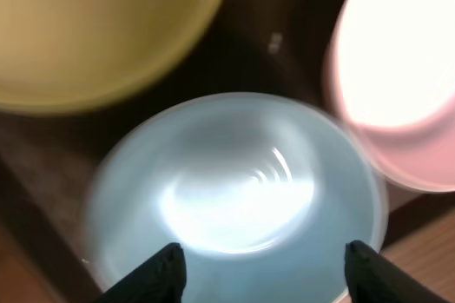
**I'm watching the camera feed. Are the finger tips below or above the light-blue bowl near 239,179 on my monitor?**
In the 2D image, the finger tips are below the light-blue bowl near 239,179.

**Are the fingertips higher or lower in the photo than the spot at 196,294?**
In the photo, the fingertips appear higher than the spot at 196,294.

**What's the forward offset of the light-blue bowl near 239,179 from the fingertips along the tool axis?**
The light-blue bowl near 239,179 lies ahead of the gripper tips, along the gripper axis, by 64 mm.

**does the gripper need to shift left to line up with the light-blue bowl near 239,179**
yes

